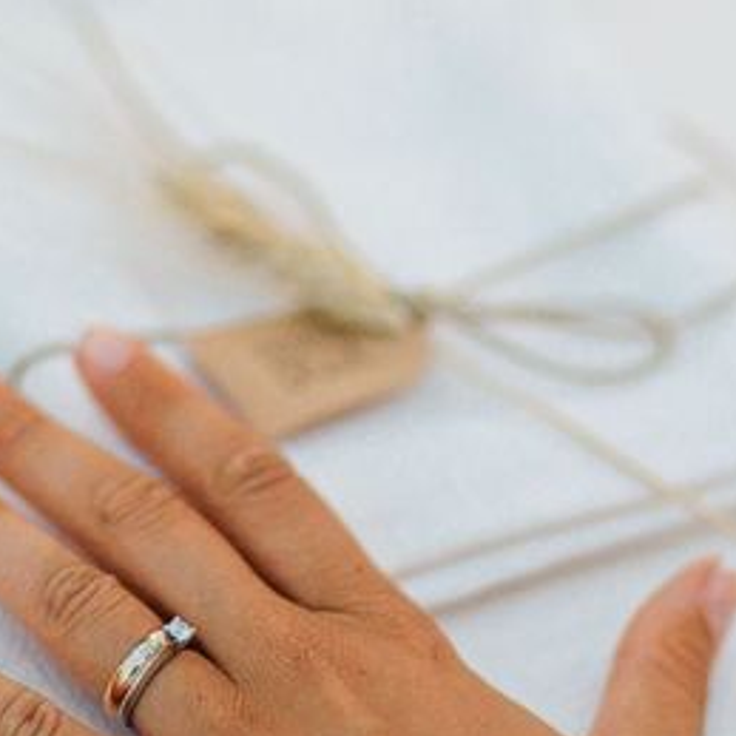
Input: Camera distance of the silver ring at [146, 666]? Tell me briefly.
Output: It's about 18in away.
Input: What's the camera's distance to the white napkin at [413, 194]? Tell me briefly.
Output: Depth: 22in.
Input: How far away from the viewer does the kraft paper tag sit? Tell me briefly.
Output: Estimated at 20in.
